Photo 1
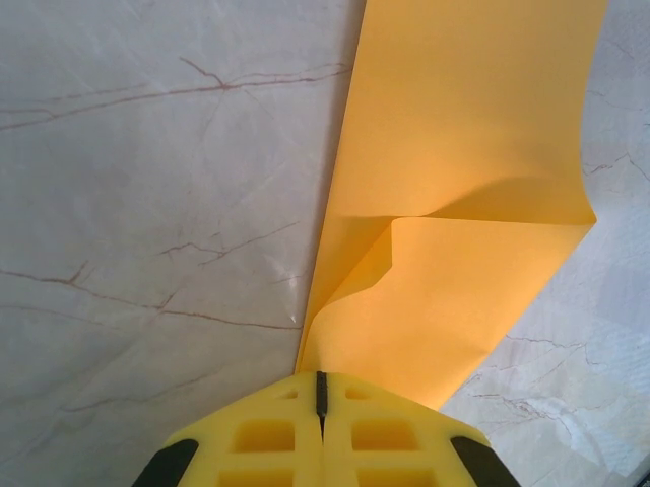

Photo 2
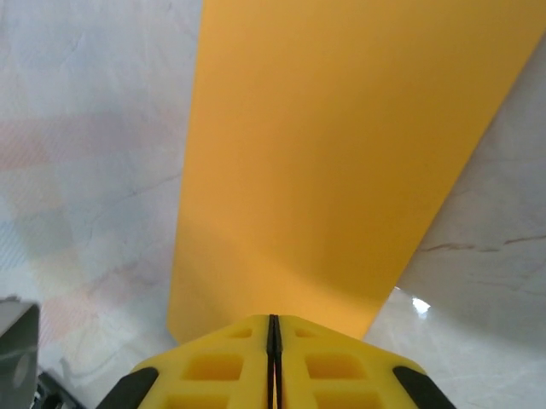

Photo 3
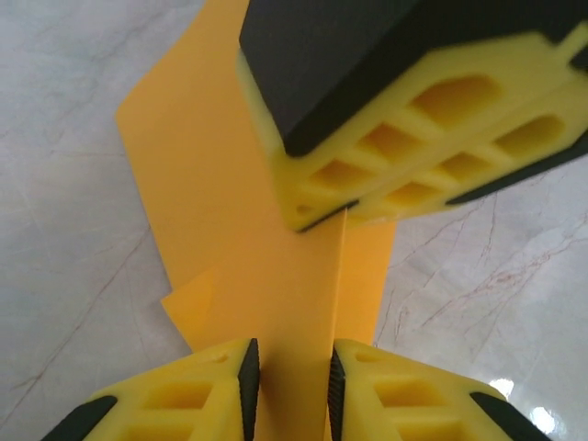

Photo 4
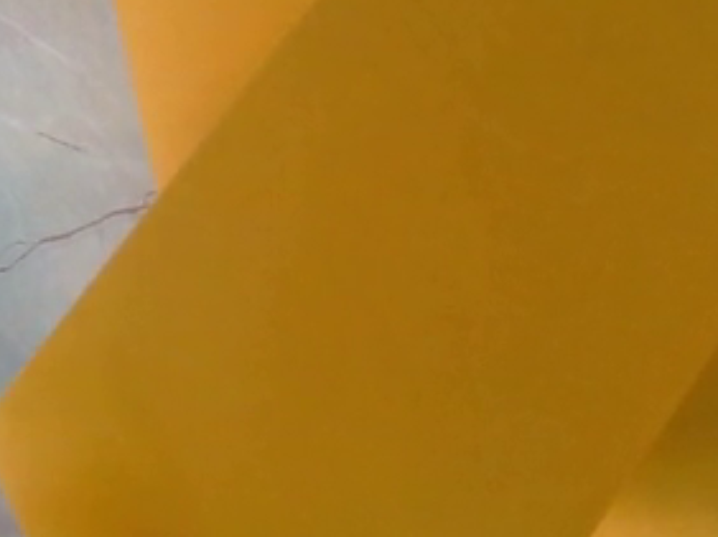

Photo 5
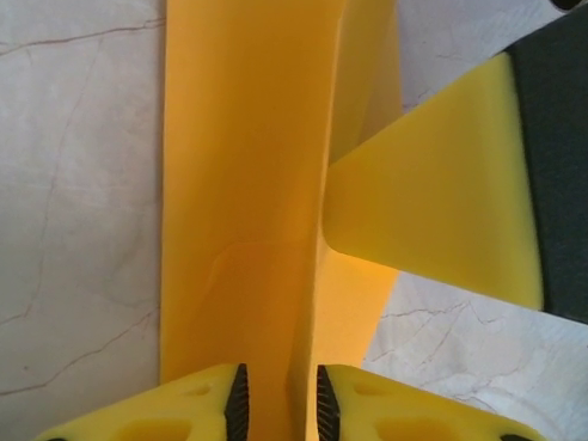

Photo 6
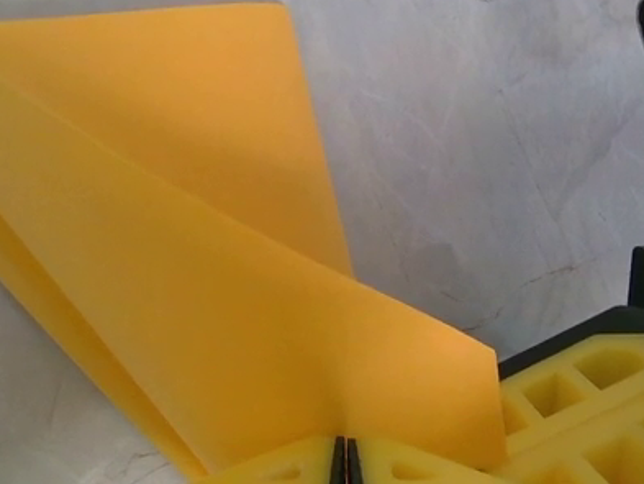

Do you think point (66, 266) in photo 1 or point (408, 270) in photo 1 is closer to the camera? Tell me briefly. That's point (66, 266) in photo 1.
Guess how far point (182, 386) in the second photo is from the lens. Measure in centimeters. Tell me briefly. It's about 5.8 cm away.
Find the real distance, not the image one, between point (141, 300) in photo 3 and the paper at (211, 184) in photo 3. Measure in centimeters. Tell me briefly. I get 4.7 cm.
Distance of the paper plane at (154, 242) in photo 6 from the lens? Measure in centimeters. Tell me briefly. Approximately 8.4 cm.
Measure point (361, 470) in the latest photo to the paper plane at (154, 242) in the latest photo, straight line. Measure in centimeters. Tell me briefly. Estimated: 3.9 cm.
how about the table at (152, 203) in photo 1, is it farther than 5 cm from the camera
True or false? true
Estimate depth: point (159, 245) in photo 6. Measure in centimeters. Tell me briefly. The camera is 8.4 cm from point (159, 245) in photo 6.
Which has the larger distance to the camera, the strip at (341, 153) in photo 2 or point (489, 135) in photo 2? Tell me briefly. The strip at (341, 153) in photo 2 is the more distant one.
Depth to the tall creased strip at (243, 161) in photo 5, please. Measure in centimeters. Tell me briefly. 10.6 cm, roughly.
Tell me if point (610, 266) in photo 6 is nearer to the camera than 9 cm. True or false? false
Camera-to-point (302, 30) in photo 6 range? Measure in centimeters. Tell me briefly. Roughly 12.9 cm.
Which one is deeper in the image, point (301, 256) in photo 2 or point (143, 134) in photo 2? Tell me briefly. Point (143, 134) in photo 2 sits farther back.
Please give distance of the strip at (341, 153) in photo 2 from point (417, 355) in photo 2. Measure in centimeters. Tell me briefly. They're about 6.5 cm apart.
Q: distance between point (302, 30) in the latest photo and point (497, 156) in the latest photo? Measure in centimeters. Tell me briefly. About 6.6 cm apart.
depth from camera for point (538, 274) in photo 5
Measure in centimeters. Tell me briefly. Looks like 6.2 cm.
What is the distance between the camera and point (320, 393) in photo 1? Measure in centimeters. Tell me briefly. I'd estimate 7.8 cm.
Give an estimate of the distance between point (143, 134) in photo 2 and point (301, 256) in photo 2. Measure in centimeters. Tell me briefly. Roughly 9.4 cm in a straight line.
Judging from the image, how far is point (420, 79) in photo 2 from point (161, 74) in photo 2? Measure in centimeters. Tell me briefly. Estimated: 10.0 cm.
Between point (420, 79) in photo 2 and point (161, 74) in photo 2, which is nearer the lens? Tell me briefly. I'd say point (420, 79) in photo 2.
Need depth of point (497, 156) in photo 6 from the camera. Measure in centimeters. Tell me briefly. Close to 16.7 cm.
